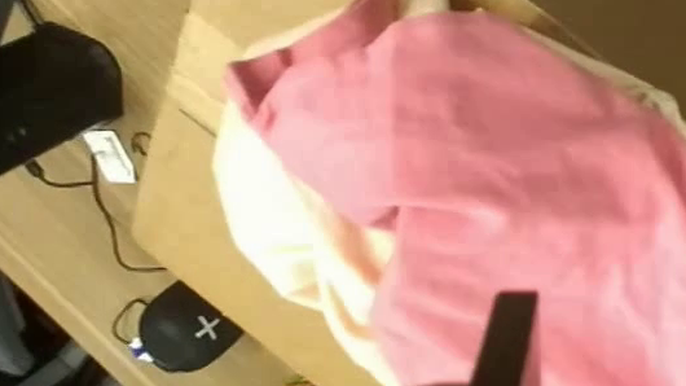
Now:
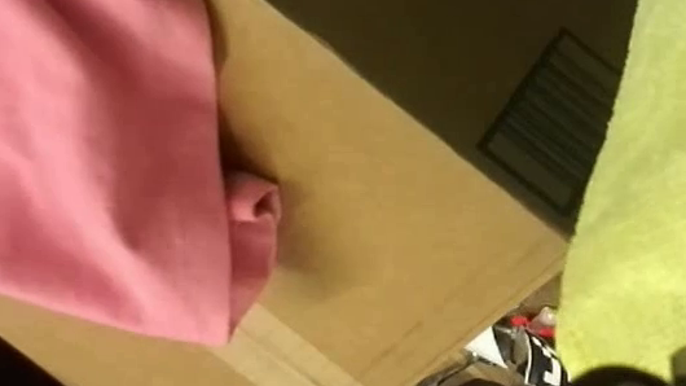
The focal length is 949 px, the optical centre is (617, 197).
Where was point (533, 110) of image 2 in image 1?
out of view
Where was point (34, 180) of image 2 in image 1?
[655, 350]
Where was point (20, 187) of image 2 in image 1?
[645, 354]
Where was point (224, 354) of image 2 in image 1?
out of view
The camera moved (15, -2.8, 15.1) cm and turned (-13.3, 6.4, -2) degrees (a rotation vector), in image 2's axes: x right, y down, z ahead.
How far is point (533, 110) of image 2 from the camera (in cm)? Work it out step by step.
In image 1: out of view, so can't triangulate
Depth ≈ 32.6 cm
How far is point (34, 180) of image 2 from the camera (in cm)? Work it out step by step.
In image 1: (655, 350)
Lens distortion: small
Without the rotation = (655, 350) rotated by (13.3, -6.4, 2) degrees = (547, 128)
Shift in x = 547 − 34 = 513 px
Pixels from centre = 547 − 617 = -70 px
Depth = (focal length × move right − pixels from centre × move ahead) / shift = (949 × 15 − (-70) × 15.1) / 513 = (14235 − (-1057)) / 513 = 15292 / 513 = 29.8 cm
